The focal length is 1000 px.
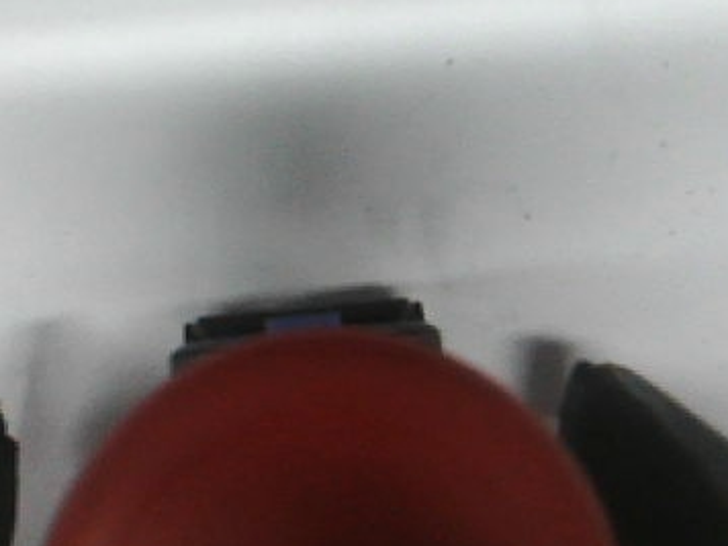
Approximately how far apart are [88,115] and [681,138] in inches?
3.31

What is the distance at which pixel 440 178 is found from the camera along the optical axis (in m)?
0.14

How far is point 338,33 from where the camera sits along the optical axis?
0.468 feet

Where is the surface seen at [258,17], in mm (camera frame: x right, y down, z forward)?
(-15, -37, 142)

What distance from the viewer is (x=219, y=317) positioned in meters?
0.14

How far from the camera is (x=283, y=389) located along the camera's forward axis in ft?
0.21

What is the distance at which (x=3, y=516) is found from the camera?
0.12 meters

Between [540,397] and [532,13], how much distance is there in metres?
0.05

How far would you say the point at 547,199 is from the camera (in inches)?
5.63

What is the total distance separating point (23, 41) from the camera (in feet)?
0.46

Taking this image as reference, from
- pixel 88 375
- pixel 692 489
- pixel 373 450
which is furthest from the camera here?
pixel 88 375

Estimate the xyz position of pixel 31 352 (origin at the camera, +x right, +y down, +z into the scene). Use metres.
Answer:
(-0.046, 0.011, 0.139)

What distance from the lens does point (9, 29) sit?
14.0 cm

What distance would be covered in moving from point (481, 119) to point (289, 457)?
0.286 feet

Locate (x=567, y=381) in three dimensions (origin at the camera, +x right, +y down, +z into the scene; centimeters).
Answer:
(2.6, 1.4, 13.4)

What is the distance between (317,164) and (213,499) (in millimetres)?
82

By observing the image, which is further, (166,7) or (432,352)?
(166,7)

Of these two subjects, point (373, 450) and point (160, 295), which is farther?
point (160, 295)

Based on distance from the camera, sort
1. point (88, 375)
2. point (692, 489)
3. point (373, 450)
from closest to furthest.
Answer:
point (373, 450)
point (692, 489)
point (88, 375)

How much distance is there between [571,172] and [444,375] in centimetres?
8.3

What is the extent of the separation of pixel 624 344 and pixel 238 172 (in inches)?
2.31

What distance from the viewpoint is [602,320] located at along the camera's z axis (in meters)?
0.14

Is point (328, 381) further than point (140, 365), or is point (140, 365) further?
point (140, 365)
